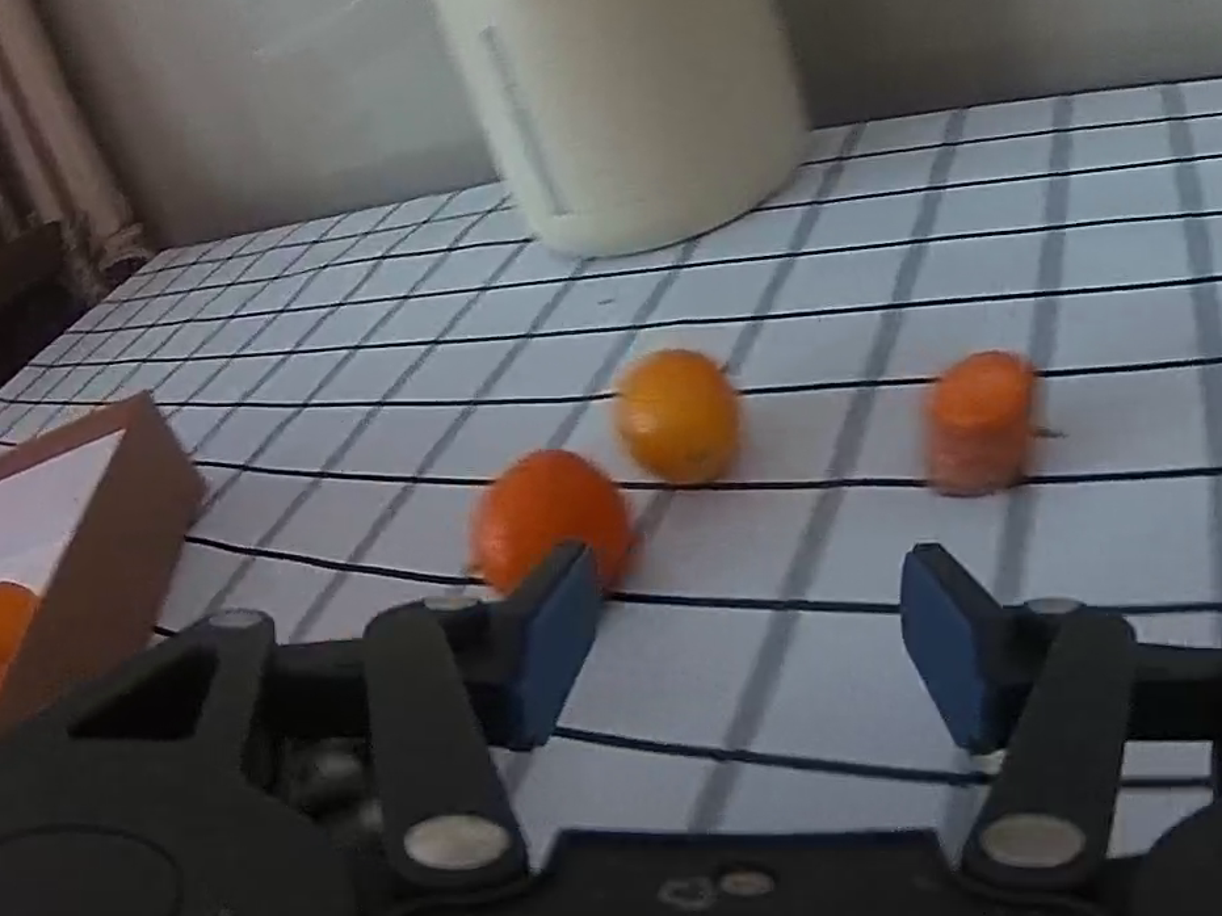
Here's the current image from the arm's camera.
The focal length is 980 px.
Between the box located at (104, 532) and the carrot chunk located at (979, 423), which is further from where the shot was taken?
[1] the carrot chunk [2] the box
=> [2]
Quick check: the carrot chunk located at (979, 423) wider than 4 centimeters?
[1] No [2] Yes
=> [1]
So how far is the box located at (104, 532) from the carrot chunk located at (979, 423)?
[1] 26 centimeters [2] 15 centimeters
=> [1]
